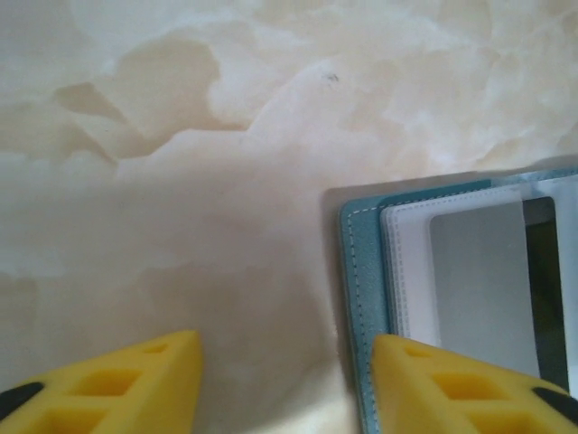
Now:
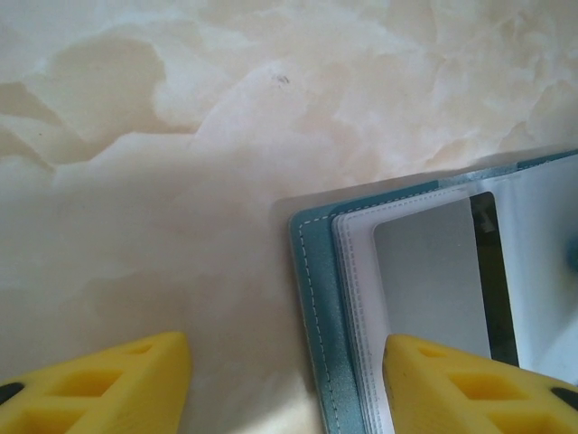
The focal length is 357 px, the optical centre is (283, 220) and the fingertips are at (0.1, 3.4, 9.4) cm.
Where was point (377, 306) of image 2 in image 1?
[422, 301]
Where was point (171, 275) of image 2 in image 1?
[220, 266]
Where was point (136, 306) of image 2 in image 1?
[187, 295]
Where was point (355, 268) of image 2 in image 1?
[401, 262]
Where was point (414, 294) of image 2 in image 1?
[460, 295]
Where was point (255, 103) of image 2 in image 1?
[304, 101]
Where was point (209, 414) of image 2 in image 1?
[252, 403]
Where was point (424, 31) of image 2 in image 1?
[478, 26]
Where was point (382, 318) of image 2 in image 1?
[429, 315]
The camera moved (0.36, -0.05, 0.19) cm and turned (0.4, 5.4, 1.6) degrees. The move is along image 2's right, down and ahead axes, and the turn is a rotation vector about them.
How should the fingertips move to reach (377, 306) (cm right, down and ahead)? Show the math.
Same point in image 1: (422, 301)
Lens distortion: small
Without the rotation = (422, 301) rotated by (-0.4, -5.4, -1.6) degrees = (387, 298)
Parallax in x = 387 - 377 = 10 px
Pixels from centre = 387 - 283 = 104 px
Depth = (focal length × move right - pixels from centre × move ahead) / parallax = (357 × 0.36 - 104 × 0.19) / 10 = (128.52 - 19.76) / 10 = 108.76 / 10 = 10.9 cm
Right of the camera = (x - centre x) × depth / focal length = (377 - 283) × 10.9 / 357 = 2.9 cm
Down from the camera = (y - centre y) × depth / focal length = (306 - 220) × 10.9 / 357 = 2.6 cm
From the fingertips = (right, down, depth) - fingertips = (2.9, 2.6, 10.9) - (0.1, 3.4, 9.4) = (2.8, -0.8, 1.5) cm
Would the fingertips close on that exact spot? no
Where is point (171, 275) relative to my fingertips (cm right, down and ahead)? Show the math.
Same point in image 1: (220, 266)
Lens distortion: small
Without the rotation = (220, 266) rotated by (-0.4, -5.4, -1.6) degrees = (186, 272)
Parallax in x = 186 - 171 = 15 px
Pixels from centre = 186 - 283 = -97 px
Depth = (focal length × move right - pixels from centre × move ahead) / parallax = (357 × 0.36 - (-97) × 0.19) / 15 = (128.52 - (-18.43)) / 15 = 146.95 / 15 = 9.8 cm
Right of the camera = (x - centre x) × depth / focal length = (171 - 283) × 9.8 / 357 = -3.1 cm
Down from the camera = (y - centre y) × depth / focal length = (275 - 220) × 9.8 / 357 = 1.5 cm
From the fingertips = (right, down, depth) - fingertips = (-3.1, 1.5, 9.8) - (0.1, 3.4, 9.4) = (-3.2, -1.9, 0.4) cm
Would the fingertips close on that exact spot? maybe
